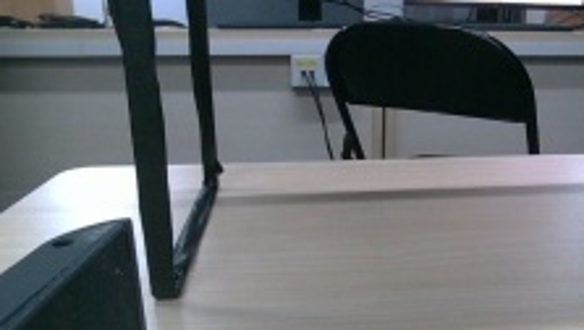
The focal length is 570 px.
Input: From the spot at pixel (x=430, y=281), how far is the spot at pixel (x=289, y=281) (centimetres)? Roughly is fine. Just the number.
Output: 9
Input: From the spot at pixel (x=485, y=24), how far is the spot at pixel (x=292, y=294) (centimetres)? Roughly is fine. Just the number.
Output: 165
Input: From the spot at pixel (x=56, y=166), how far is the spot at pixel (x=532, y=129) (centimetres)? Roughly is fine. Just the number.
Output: 126
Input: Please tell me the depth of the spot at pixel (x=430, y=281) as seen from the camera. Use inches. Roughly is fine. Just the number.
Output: 14
